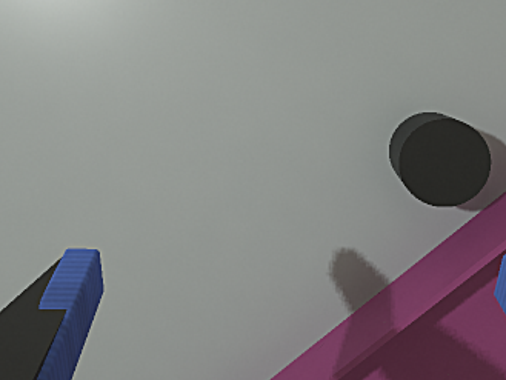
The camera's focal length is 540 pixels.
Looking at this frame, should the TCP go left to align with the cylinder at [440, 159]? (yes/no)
no
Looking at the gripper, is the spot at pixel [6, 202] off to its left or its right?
left
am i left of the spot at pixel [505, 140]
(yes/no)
yes
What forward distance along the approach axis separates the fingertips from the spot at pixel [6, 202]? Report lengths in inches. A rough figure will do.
roughly 4 in
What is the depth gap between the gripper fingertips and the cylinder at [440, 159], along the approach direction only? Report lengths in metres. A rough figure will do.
roughly 0.06 m
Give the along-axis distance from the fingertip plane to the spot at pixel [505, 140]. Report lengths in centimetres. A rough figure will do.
roughly 9 cm
